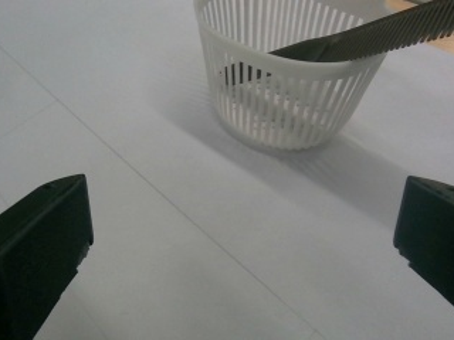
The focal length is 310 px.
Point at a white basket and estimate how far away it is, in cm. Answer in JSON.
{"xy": [284, 109], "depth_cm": 21.5}
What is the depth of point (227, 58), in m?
0.207
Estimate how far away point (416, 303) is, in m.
0.191
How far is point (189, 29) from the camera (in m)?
0.360
